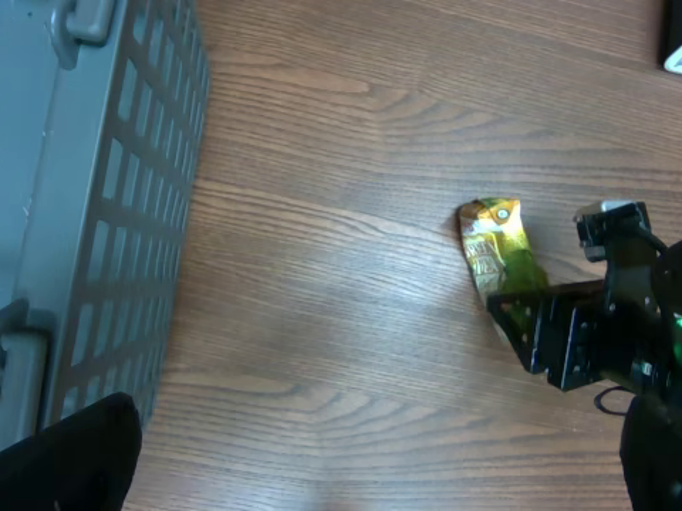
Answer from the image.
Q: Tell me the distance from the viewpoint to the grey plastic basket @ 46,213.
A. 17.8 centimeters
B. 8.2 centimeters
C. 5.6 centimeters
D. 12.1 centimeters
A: A.
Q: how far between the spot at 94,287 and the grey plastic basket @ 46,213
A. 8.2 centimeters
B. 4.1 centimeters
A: B.
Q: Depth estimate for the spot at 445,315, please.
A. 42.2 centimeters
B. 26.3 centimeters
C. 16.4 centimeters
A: A.
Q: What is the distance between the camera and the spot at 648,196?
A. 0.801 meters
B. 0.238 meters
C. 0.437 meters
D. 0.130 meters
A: C.
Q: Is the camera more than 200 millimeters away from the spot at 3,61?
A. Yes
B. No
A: A.
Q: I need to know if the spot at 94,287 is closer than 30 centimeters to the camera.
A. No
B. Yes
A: B.
